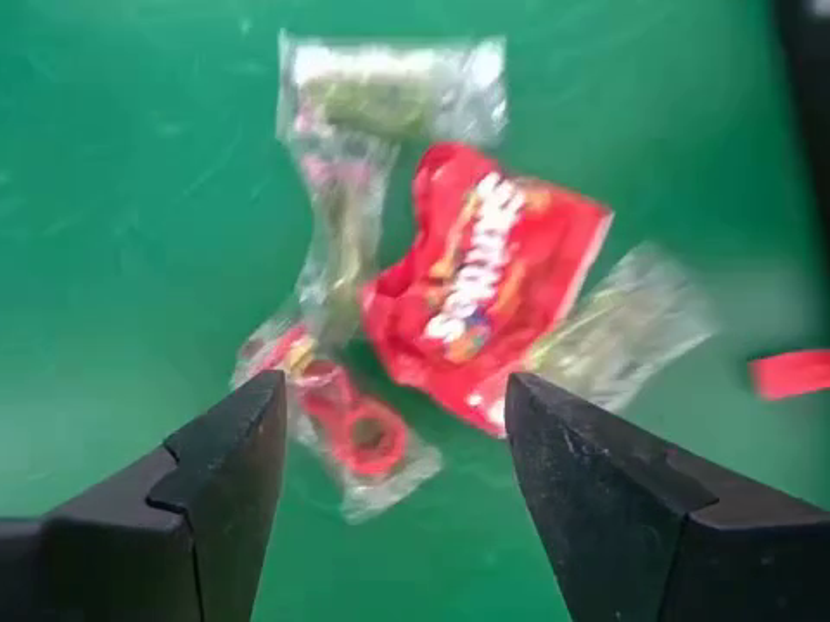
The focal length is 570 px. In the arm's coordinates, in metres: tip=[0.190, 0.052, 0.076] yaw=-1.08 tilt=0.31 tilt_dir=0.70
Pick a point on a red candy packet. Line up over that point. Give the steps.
Red candy packet: at (476, 292)
Where the gripper would land: (404, 349)
Offset right in the image ≈ 0.022 m
Offset up in the image ≈ 0.019 m
Image right, in the arm's axes = (cos(yaw), sin(yaw)) = (cos(-1.08), sin(-1.08)) = (0.471, -0.882)
Image up, in the arm's axes = (-sin(yaw), cos(yaw)) = (0.882, 0.471)
Move = offset right × image right + offset up × image up = 0.022 × (0.471, -0.882) + 0.019 × (0.882, 0.471) = (0.027, -0.010) m
Target = tip + move = (0.190, 0.052) + (0.027, -0.010) = (0.217, 0.042) m
Distance to move = √(0.027² + (-0.010)²) = 0.029 m
Lined up before moving (within 0.02 m)? 0.029 ≥ 0.02, so no
